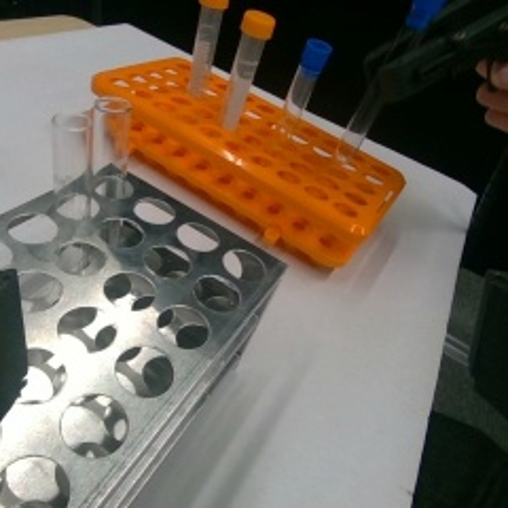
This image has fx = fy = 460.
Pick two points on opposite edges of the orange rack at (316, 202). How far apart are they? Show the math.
Physical span ≈ 23.9 cm
Edges: (95, 74), (373, 229)
Span in the image = √((373 − 95)² + (229 − 74)²) = 318 px
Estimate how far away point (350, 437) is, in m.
0.233
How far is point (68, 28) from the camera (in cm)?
61.5
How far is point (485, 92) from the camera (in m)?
0.315
